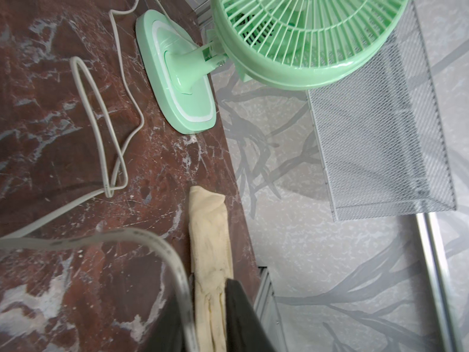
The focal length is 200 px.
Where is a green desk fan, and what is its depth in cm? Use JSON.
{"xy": [294, 45], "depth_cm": 21.6}
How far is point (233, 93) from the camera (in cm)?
59.3
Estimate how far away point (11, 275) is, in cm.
13.5
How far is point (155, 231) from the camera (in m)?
0.255
